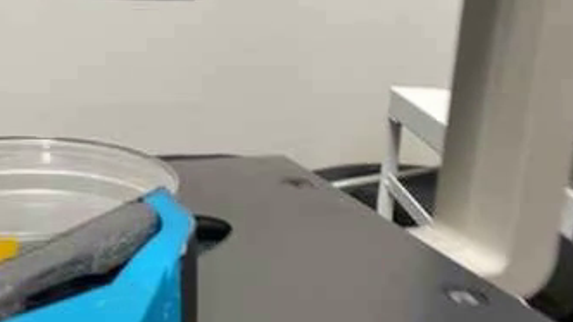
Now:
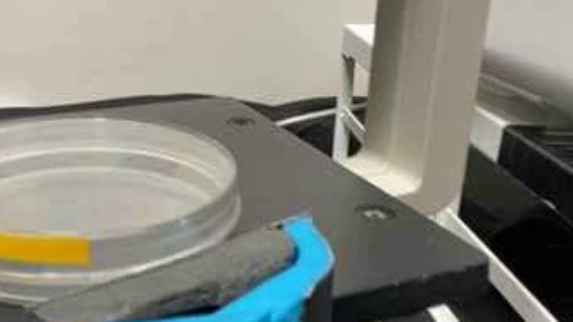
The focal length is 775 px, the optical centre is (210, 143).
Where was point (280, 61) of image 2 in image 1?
[321, 123]
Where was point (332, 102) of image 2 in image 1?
[376, 168]
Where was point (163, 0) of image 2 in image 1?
[203, 58]
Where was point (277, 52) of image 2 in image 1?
[317, 114]
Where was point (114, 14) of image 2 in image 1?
[153, 70]
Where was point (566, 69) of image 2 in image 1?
out of view
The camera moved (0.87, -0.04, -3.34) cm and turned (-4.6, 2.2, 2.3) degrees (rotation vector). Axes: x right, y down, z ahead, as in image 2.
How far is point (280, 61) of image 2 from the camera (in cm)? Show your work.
Match in image 1: (321, 123)
Lens distortion: small
With the camera's turn undone = (321, 123) rotated by (4.6, -2.2, -2.3) degrees = (289, 57)
Disparity in x = 289 − 280 = 9 px, too small to triangulate
Depth by eye ≈ 102.1 cm
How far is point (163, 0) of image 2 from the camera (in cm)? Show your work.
Match in image 1: (203, 58)
Lens distortion: small
With the camera's turn undone = (203, 58) rotated by (4.6, -2.2, -2.3) degrees = (168, -5)
Disparity in x = 168 − 163 = 5 px, too small to triangulate
Depth by eye ≈ 97.5 cm
